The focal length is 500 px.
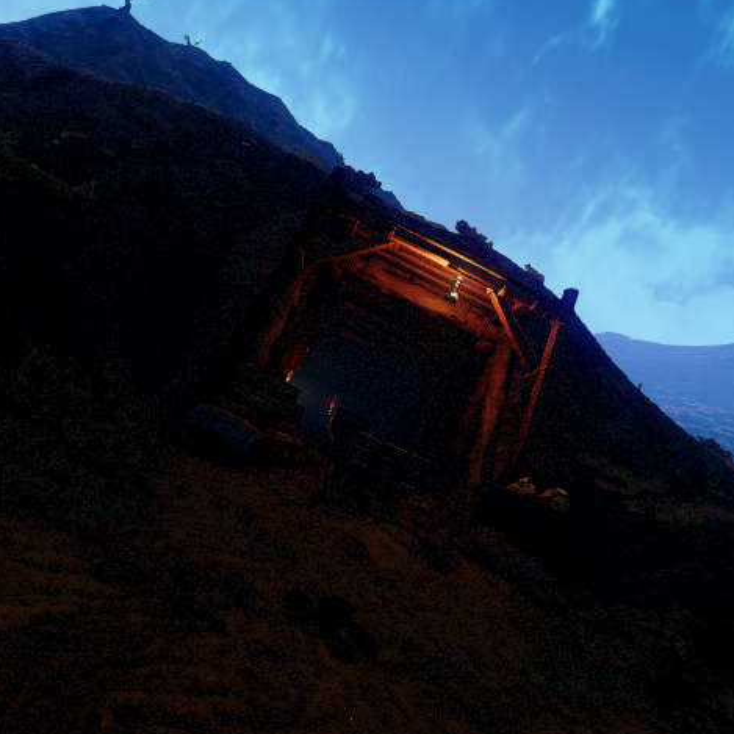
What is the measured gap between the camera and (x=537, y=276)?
50.0 feet

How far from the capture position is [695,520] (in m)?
7.38

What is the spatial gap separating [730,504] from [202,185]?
1350 cm

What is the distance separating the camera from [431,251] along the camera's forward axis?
8.88m

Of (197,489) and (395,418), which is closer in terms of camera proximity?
(197,489)

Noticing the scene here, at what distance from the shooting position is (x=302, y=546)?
4893 mm

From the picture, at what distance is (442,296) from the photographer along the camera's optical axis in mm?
11431

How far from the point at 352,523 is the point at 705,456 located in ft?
34.8

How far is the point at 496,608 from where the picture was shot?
5497mm

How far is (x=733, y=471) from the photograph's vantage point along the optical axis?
11872 millimetres

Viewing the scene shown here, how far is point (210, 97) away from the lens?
36404 millimetres

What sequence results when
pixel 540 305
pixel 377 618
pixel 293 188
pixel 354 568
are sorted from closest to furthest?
pixel 377 618
pixel 354 568
pixel 540 305
pixel 293 188

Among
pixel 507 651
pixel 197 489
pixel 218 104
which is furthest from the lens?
pixel 218 104

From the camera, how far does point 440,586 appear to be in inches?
218

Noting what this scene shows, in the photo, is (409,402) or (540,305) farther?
(409,402)

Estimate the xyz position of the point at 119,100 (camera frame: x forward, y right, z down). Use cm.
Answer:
(1405, -638, -686)

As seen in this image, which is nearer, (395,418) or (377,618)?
(377,618)

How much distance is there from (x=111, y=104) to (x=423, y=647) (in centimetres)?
1518

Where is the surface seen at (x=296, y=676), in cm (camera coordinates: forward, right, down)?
(248, -36, 160)

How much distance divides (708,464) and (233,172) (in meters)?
13.4

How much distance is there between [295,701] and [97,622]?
969mm

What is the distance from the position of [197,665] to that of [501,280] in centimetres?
801

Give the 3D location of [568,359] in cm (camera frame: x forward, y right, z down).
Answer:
(1252, 516, -17)
